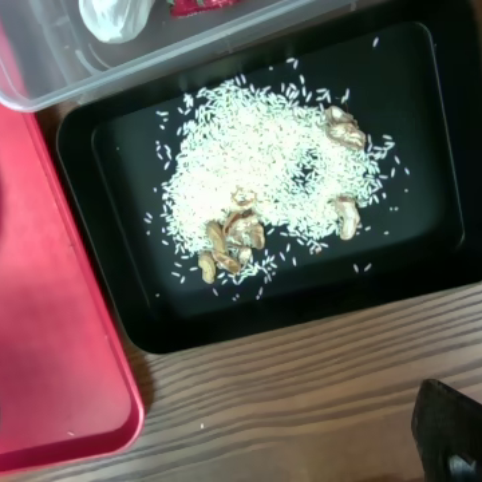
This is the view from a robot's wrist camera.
**Question:** Give the two-axis move, ignoring depth, that centers the gripper on the black tray at (x=415, y=79). Report lengths in inches. Digits only. Use signs: + is right and down.
**Answer:** +5.6, -1.9

**Question:** Advance the TCP 6 inches along its approach direction: would it remain short of the black tray at (x=415, y=79)?
**Answer:** yes

